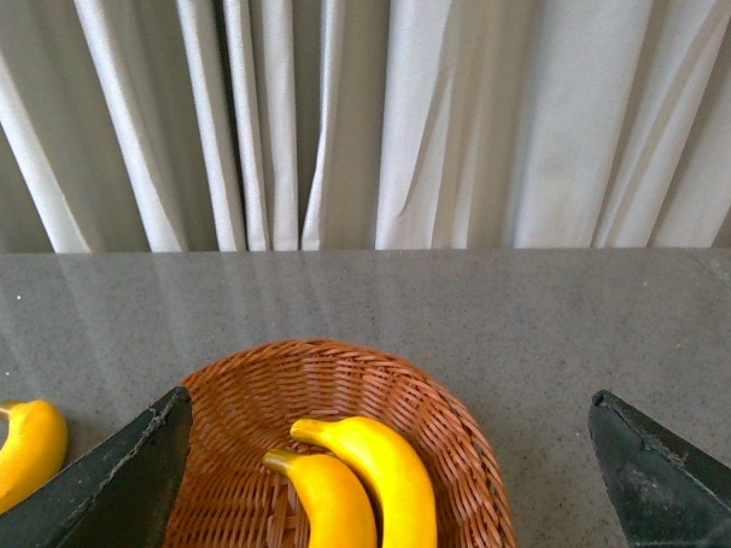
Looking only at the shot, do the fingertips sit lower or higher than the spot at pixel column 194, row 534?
In the shot, the fingertips appear higher than the spot at pixel column 194, row 534.
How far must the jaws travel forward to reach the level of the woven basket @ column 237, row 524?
Estimated 11.7 cm.
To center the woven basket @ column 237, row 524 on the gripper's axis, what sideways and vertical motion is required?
Go 8.2 cm to the left and 21.3 cm down.
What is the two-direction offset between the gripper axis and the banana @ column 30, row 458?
The in-plane displacement from the gripper axis to the banana @ column 30, row 458 amounts to 23.4 cm to the left and 19.6 cm down.
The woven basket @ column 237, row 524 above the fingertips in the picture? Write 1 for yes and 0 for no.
0.
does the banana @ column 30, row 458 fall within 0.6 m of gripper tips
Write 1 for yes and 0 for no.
1
